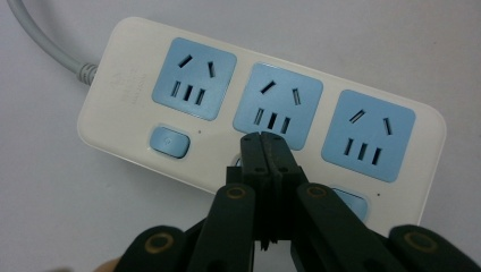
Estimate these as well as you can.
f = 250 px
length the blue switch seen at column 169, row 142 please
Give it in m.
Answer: 0.018 m.
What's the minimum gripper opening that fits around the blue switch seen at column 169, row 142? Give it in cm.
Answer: 1.2 cm.
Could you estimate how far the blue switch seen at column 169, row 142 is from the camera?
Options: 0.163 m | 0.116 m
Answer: 0.116 m
